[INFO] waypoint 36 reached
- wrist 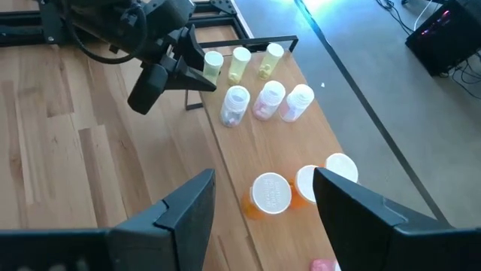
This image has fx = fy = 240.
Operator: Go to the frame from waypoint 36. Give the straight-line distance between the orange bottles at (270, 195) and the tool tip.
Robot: 16.6 cm
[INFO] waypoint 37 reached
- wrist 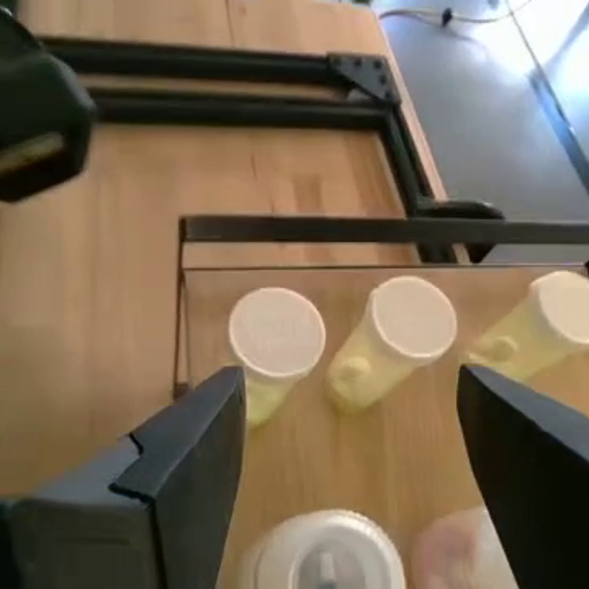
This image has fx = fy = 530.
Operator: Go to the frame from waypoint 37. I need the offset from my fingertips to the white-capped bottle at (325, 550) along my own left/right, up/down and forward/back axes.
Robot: 0.7 cm to the left, 4.4 cm down and 0.1 cm back
